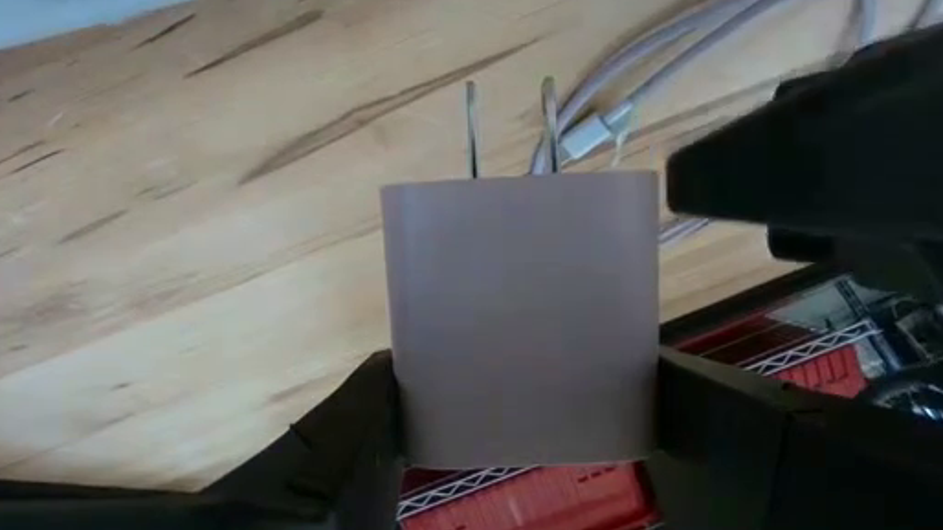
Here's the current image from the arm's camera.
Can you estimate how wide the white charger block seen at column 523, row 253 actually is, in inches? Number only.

1.5

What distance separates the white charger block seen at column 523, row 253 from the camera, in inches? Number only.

3.3

